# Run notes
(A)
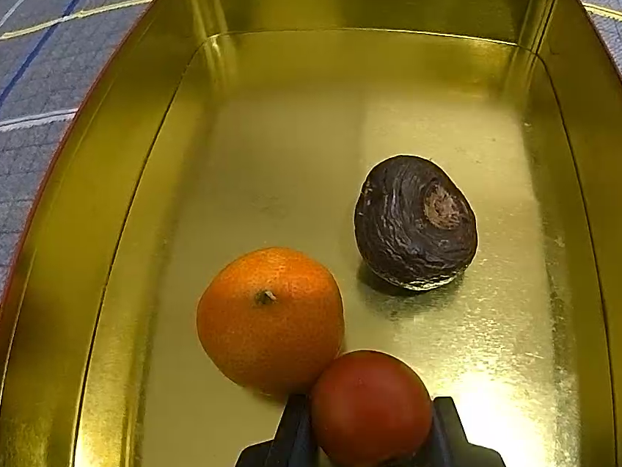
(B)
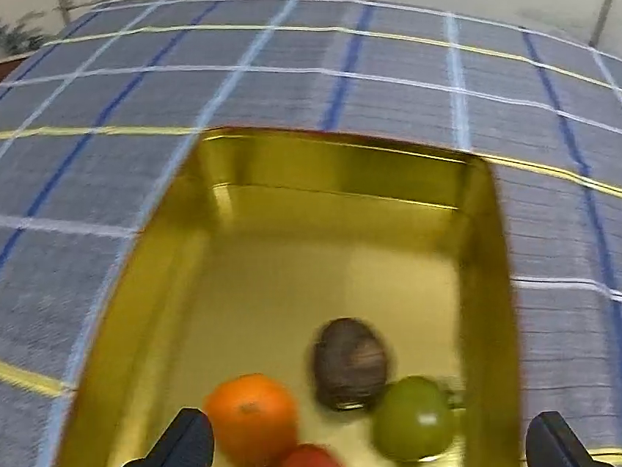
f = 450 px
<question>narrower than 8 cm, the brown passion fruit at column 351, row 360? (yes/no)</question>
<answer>Yes.</answer>
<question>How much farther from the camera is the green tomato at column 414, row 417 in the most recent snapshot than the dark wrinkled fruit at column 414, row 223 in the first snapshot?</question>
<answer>5.5 cm.</answer>
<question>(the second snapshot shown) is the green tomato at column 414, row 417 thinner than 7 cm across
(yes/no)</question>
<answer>Yes.</answer>
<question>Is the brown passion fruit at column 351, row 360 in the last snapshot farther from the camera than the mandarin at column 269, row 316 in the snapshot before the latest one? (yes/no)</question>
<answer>Yes.</answer>
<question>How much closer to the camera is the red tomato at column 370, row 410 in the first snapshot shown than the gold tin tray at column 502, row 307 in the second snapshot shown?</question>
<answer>10.6 cm.</answer>
